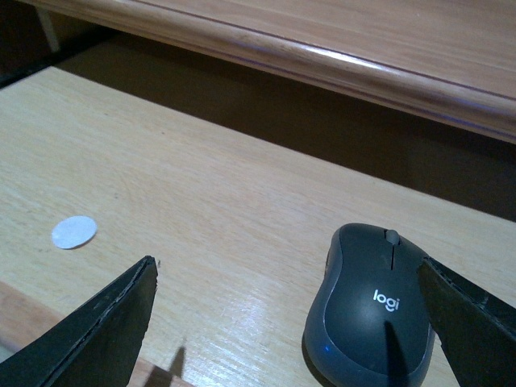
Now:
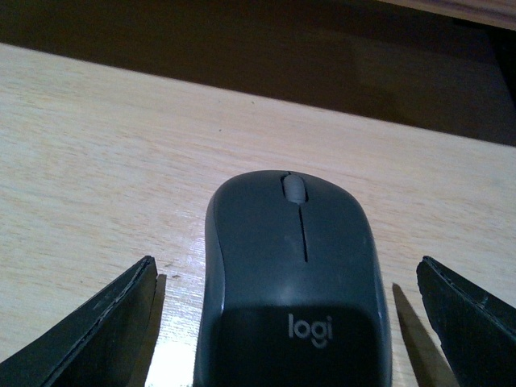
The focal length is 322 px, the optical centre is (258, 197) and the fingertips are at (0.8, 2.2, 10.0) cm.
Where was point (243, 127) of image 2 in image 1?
[368, 198]
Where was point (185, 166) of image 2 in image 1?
[330, 216]
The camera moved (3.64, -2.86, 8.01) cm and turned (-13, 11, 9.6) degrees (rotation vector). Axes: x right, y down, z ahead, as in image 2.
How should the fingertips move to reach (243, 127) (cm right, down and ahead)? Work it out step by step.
In image 1: (368, 198)
Lens distortion: small
With the camera's turn undone = (368, 198) rotated by (13, -11, -9.6) degrees = (297, 112)
Disparity in x = 297 - 243 = 54 px
Pixels from centre = 297 - 258 = 39 px
Depth = (focal length × move right - pixels from centre × move ahead) / disparity = (322 × 3.64 - 39 × 8.01) / 54 = (1172.08 - 312.39) / 54 = 859.69 / 54 = 15.9 cm
Right of the camera = (x - centre x) × depth / focal length = (243 - 258) × 15.9 / 322 = -0.7 cm
Down from the camera = (y - centre y) × depth / focal length = (127 - 197) × 15.9 / 322 = -3.5 cm
From the fingertips = (right, down, depth) - fingertips = (-0.7, -3.5, 15.9) - (0.8, 2.2, 10.0) = (-1.5, -5.7, 5.9) cm
Between the fingers? no
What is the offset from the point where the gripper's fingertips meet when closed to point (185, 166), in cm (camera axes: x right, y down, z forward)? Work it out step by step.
In image 1: (330, 216)
Lens distortion: small
With the camera's turn undone = (330, 216) rotated by (13, -11, -9.6) degrees = (264, 136)
Disparity in x = 264 - 185 = 79 px
Pixels from centre = 264 - 258 = 6 px
Depth = (focal length × move right - pixels from centre × move ahead) / disparity = (322 × 3.64 - 6 × 8.01) / 79 = (1172.08 - 48.06) / 79 = 1124.02 / 79 = 14.2 cm
Right of the camera = (x - centre x) × depth / focal length = (185 - 258) × 14.2 / 322 = -3.2 cm
Down from the camera = (y - centre y) × depth / focal length = (166 - 197) × 14.2 / 322 = -1.4 cm
From the fingertips = (right, down, depth) - fingertips = (-3.2, -1.4, 14.2) - (0.8, 2.2, 10.0) = (-4.0, -3.6, 4.2) cm
Between the fingers? no
